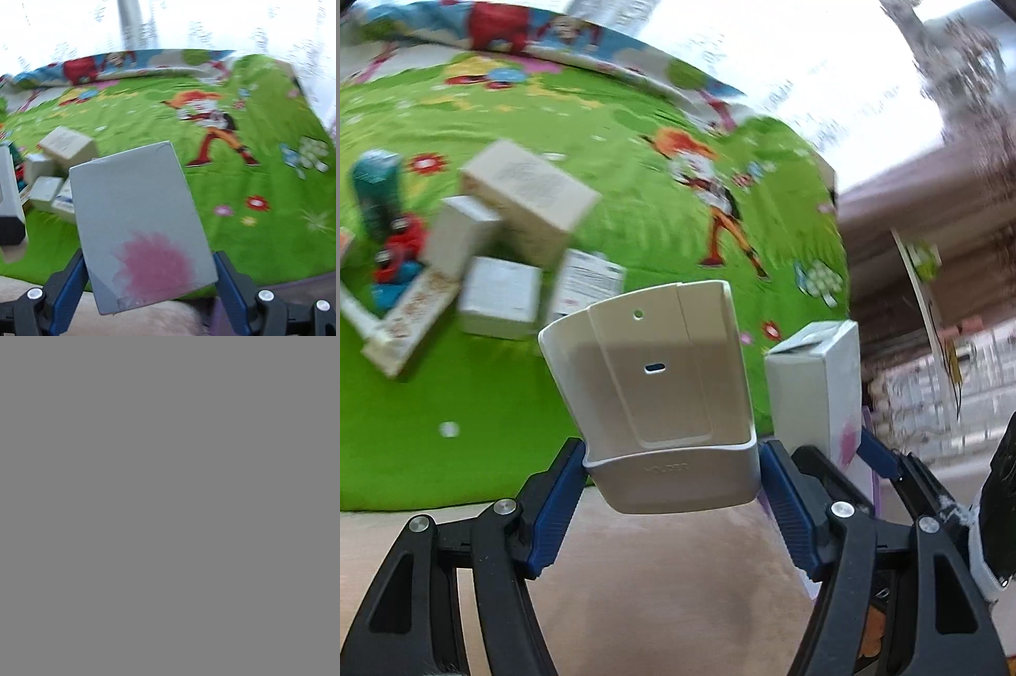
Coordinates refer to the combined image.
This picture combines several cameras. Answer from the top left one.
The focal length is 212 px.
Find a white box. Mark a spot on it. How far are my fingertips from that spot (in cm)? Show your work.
Where the fingertips would meet: pixel (153, 255), depth ≈ 12.9 cm
White box: pixel (138, 230), depth ≈ 10.9 cm
Forward = object depth - fingertip depth = 10.9 - 12.9 = -2.0 cm
Right of the fingertips ≈ -0.8 cm
Down from the fingertips ≈ -1.9 cm
Total distance = √(forward² + right² + down²) = √((-2.0)² + (-0.8)² + (-1.9)²) = 2.9 cm
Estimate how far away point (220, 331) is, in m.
0.170
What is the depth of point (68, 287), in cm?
8.2
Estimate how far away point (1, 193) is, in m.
0.124
